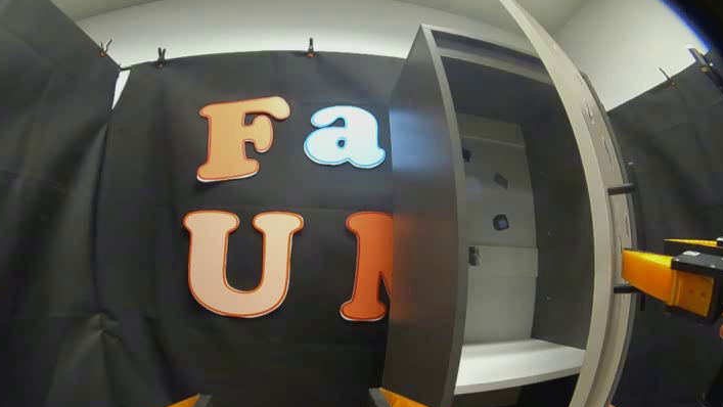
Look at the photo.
- How far does the white shelf at column 511, row 363 lie from the point of view of this shot?
1. 780 millimeters
2. 447 millimeters
- 2
- How far is the grey cabinet at column 424, row 225 from where the picture was taken?
1. 527 millimeters
2. 790 millimeters
- 1
- Say how far the grey cabinet at column 424, row 225 is from the white shelf at column 511, row 363.
1. 2017 millimeters
2. 1075 millimeters
3. 573 millimeters
4. 305 millimeters
- 4
- Would you say the surface at column 325, row 101 lies more than 500 millimeters from where the camera is?
1. Yes
2. No
- 1
- How far off is the surface at column 500, row 66 from the surface at column 185, row 91?
1. 1776 millimeters
2. 913 millimeters
- 2
- I need to know if the surface at column 192, row 20 is closer than 2000 millimeters to the camera.
1. No
2. Yes
- 2
- How much farther off is the surface at column 185, row 91 than the surface at column 500, row 66?
1. 88 millimeters
2. 764 millimeters
3. 372 millimeters
4. 181 millimeters
- 3
- From this vantage point, how far off is the surface at column 273, row 114?
1. 933 millimeters
2. 557 millimeters
- 1
